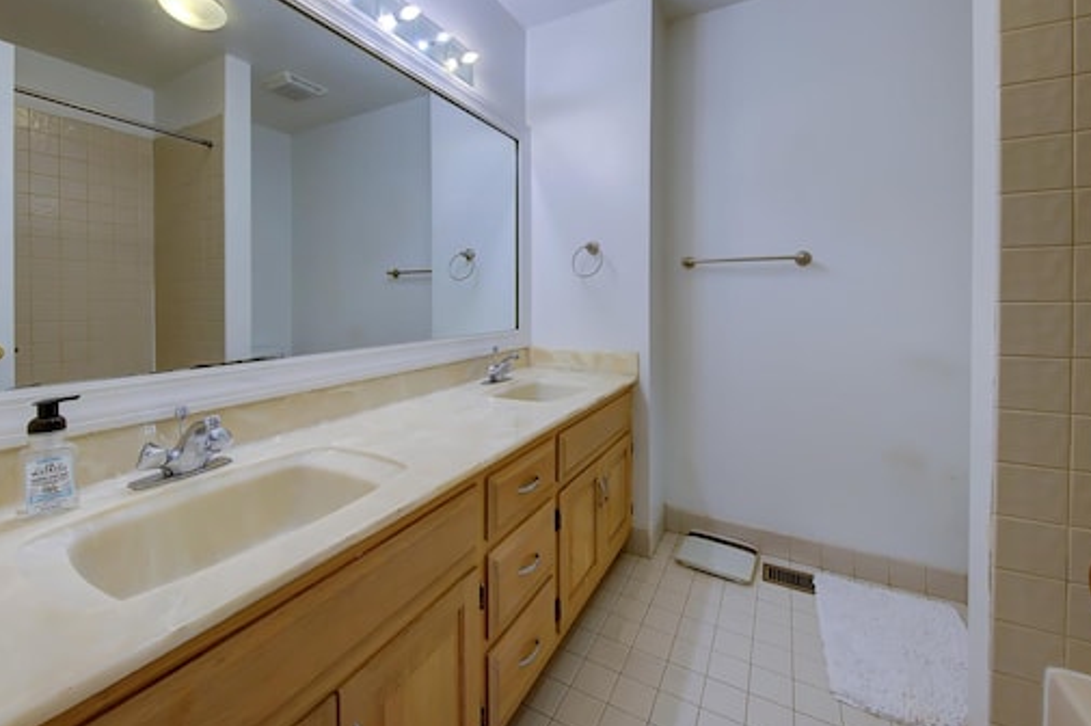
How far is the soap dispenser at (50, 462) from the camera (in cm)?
70.3
